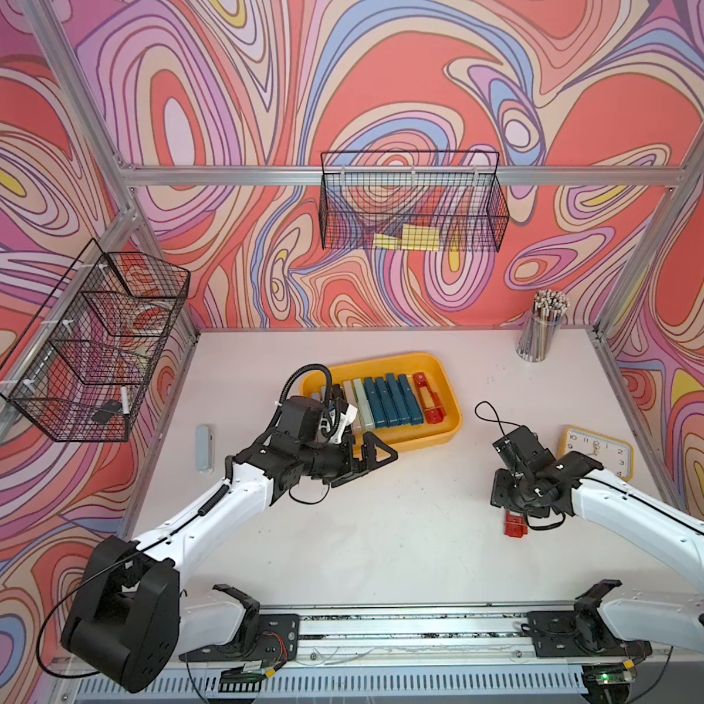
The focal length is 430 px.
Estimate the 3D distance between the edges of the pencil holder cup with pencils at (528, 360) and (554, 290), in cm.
19.9
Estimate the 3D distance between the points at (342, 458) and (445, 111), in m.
0.705
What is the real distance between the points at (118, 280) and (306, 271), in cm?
42.9
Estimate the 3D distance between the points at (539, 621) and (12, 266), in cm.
104.4
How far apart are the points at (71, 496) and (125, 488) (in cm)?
16.9
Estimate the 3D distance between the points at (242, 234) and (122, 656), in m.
0.875
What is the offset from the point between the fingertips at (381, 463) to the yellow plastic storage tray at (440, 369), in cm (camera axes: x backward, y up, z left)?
-25.5, 17.5, -14.7
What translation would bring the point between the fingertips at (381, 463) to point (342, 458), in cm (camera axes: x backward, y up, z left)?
7.3, 2.5, 6.7
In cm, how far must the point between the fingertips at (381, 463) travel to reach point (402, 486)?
16.1
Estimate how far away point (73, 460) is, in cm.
79.4
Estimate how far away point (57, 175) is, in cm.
75.6
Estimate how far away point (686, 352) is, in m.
0.934
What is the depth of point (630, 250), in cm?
108.1
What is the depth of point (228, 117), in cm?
84.8
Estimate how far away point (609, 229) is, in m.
1.039
